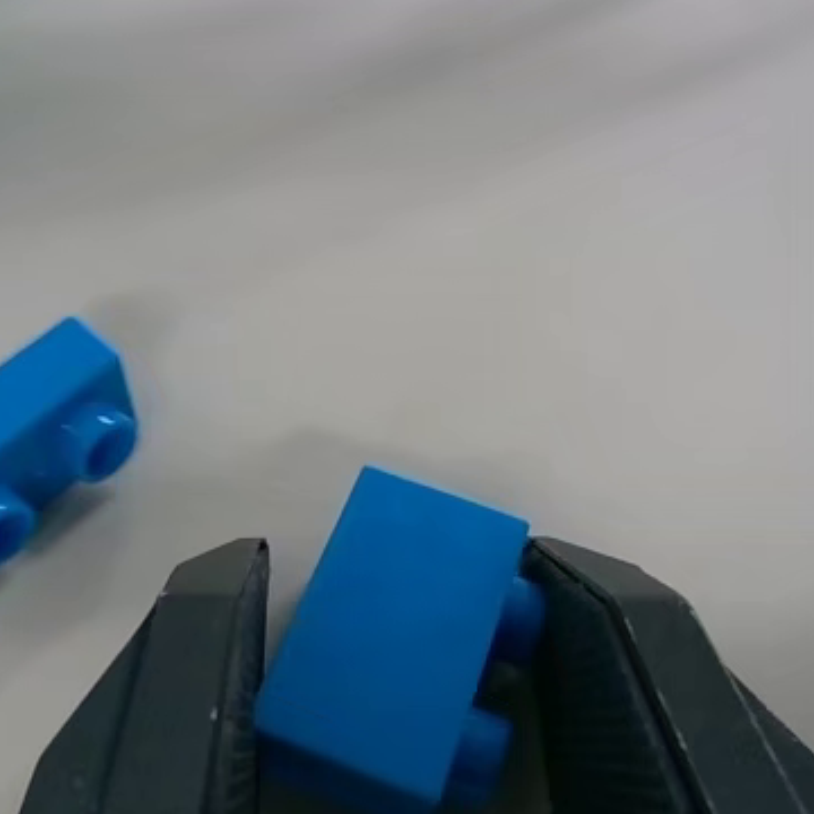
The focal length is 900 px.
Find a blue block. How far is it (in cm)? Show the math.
Pixel: (399, 641)
Edges: (352, 808), (461, 499)
Apparent size = √((461 - 352)² + (808 - 499)²) = 328 px
Real size ≈ 3.5 cm
Distance from the camera = focal length · real size / apparent size = 900 · 3.5 / 328 = 9.6 cm
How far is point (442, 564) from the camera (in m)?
0.093
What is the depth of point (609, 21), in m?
0.152
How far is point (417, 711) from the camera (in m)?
0.084
